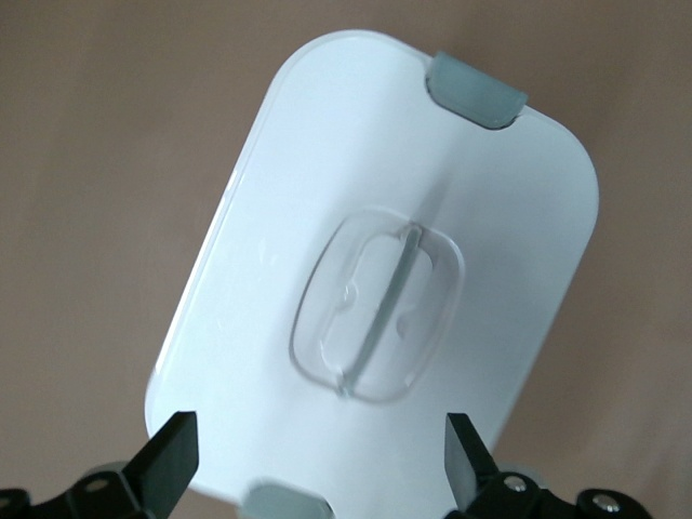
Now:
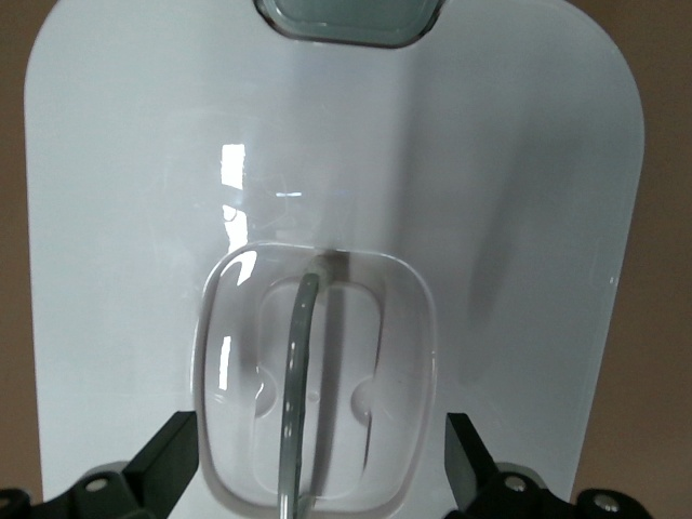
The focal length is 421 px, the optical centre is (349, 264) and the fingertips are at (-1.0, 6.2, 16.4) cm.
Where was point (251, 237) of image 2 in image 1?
[374, 202]
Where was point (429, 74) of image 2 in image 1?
[501, 149]
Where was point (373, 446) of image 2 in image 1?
[399, 354]
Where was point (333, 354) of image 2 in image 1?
[396, 287]
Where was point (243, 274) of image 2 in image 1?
[360, 222]
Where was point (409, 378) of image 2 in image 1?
[432, 318]
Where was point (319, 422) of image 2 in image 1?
[372, 326]
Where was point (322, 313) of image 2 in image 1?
[399, 258]
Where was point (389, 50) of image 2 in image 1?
[485, 129]
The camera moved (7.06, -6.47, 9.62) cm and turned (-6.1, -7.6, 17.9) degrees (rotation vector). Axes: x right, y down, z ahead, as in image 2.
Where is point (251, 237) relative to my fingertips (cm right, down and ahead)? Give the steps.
Same point in image 1: (374, 202)
Lens distortion: small
Corrected for the turn = (374, 202) rotated by (6.1, 7.6, -17.9) degrees = (403, 141)
Shift in x = 403 - 251 = 152 px
Pixels from centre = 403 - 349 = 54 px
Depth = (focal length · move right - pixels from centre · move ahead) / shift = (421 · 7.06 - 54 · 9.62) / 152 = (2972.26 - 519.48) / 152 = 2452.78 / 152 = 16.1 cm
Right of the camera = (x - centre x) · depth / focal length = (251 - 349) · 16.1 / 421 = -3.7 cm
Down from the camera = (y - centre y) · depth / focal length = (237 - 264) · 16.1 / 421 = -1.0 cm
From the fingertips = (right, down, depth) - fingertips = (-3.7, -1.0, 16.1) - (-1.0, 6.2, 16.4) = (-2.7, -7.2, -0.3) cm
Between the fingers? no
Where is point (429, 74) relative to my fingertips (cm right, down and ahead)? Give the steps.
Same point in image 1: (501, 149)
Lens distortion: small
Corrected for the turn = (501, 149) rotated by (6.1, 7.6, -17.9) degrees = (519, 37)
Shift in x = 519 - 429 = 90 px
Pixels from centre = 519 - 349 = 170 px
Depth = (focal length · move right - pixels from centre · move ahead) / shift = (421 · 7.06 - 170 · 9.62) / 90 = (2972.26 - 1635.4) / 90 = 1336.86 / 90 = 14.9 cm
Right of the camera = (x - centre x) · depth / focal length = (429 - 349) · 14.9 / 421 = 2.8 cm
Down from the camera = (y - centre y) · depth / focal length = (74 - 264) · 14.9 / 421 = -6.7 cm
From the fingertips = (right, down, depth) - fingertips = (2.8, -6.7, 14.9) - (-1.0, 6.2, 16.4) = (3.8, -12.9, -1.5) cm
Between the fingers? no
